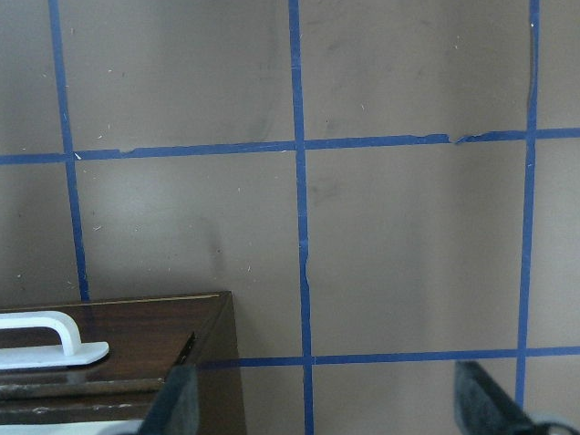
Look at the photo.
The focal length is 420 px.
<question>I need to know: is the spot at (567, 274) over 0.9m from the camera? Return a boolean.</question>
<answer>false</answer>
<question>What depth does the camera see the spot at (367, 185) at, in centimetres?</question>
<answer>44.6cm</answer>
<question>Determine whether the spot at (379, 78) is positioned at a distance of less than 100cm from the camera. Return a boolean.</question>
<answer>true</answer>
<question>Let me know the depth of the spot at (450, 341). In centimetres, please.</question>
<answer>47.1cm</answer>
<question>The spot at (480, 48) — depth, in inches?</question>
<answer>16.7in</answer>
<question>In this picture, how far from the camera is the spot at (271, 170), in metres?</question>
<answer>0.446m</answer>
